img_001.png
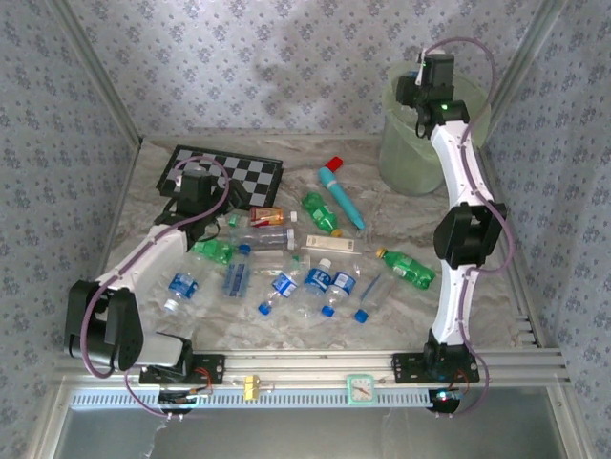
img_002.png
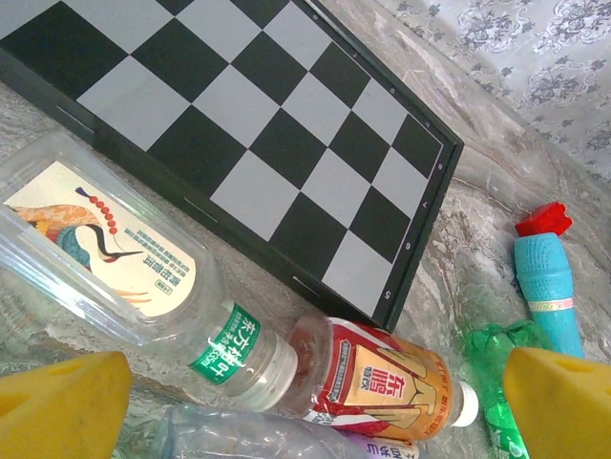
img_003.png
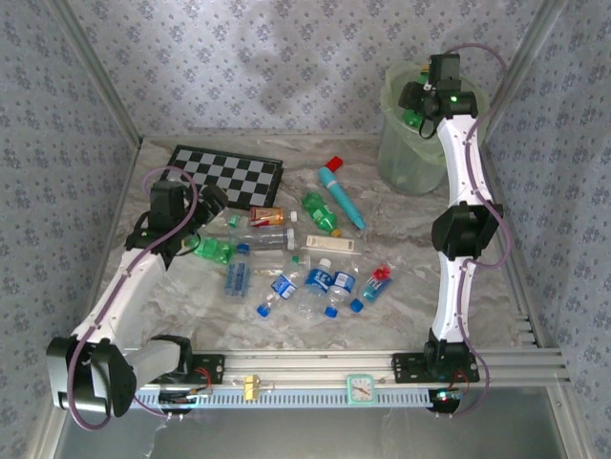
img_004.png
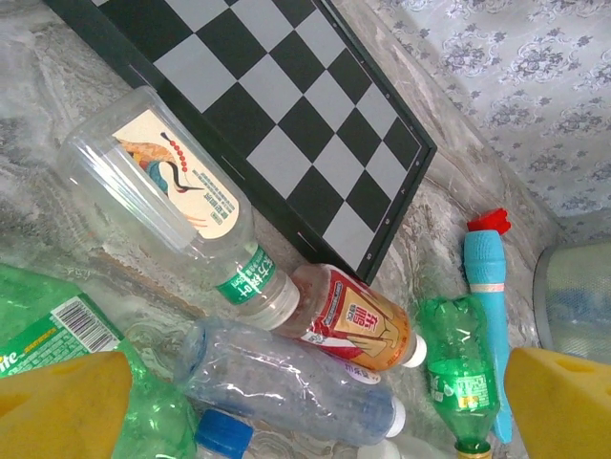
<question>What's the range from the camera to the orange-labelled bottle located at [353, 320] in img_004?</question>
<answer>I'd estimate 10.3 inches.</answer>
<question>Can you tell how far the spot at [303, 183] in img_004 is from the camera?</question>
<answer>10.9 inches, roughly.</answer>
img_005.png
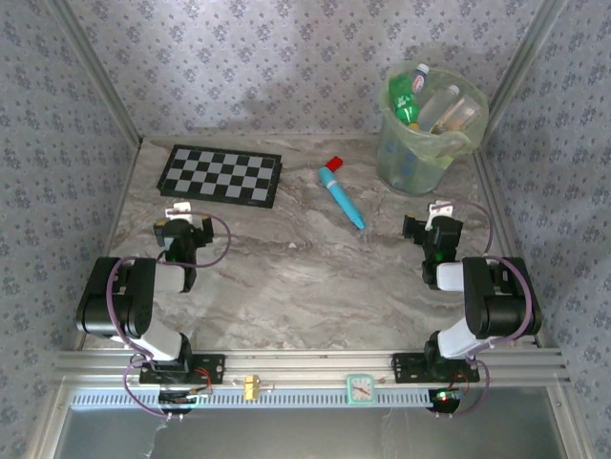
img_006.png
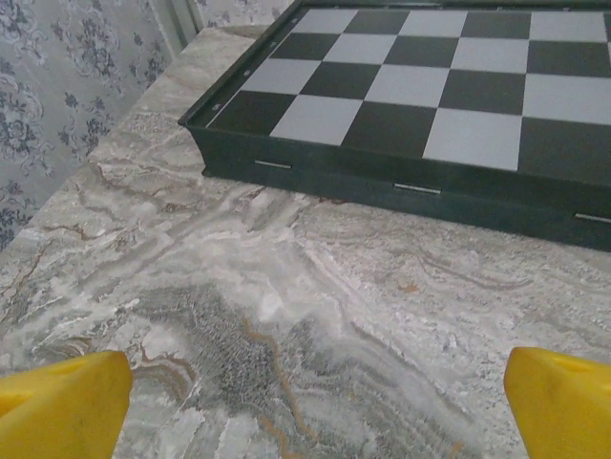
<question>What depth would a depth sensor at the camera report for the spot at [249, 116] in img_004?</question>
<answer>10.2 inches from the camera.</answer>
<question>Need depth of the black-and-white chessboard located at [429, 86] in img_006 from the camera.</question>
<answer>8.1 inches from the camera.</answer>
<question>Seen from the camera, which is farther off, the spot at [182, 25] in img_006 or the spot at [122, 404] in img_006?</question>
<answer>The spot at [182, 25] in img_006, it's more distant.</answer>
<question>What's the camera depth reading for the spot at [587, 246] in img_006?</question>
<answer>6.8 inches, roughly.</answer>
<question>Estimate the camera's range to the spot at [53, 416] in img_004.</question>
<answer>The depth is 2.7 inches.</answer>
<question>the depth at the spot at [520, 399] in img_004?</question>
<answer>The depth is 3.4 inches.</answer>
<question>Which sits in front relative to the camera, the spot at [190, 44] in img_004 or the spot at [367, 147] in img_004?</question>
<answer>It looks like the spot at [190, 44] in img_004 is nearer.</answer>
